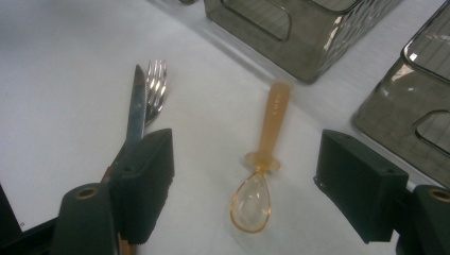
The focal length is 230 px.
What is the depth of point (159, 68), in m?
0.24
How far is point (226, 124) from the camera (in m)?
0.20
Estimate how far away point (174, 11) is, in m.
0.28
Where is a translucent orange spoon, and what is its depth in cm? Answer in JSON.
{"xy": [251, 202], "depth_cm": 16.9}
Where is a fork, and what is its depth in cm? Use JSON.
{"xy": [156, 72], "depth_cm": 23.3}
